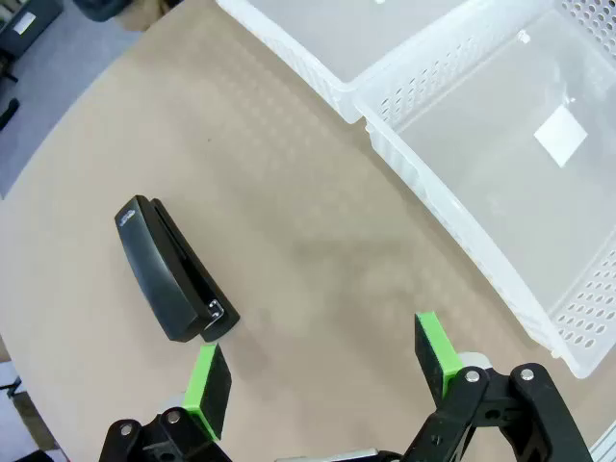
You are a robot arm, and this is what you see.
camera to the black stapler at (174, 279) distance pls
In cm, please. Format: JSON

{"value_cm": 20.8}

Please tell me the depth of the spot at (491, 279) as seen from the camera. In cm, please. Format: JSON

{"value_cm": 19.5}

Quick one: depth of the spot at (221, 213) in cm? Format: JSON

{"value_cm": 26.0}

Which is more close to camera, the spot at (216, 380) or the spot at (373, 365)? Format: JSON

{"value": "spot at (216, 380)"}

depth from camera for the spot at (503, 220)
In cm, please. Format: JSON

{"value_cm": 22.8}

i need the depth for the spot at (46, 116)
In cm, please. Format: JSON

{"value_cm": 144.7}

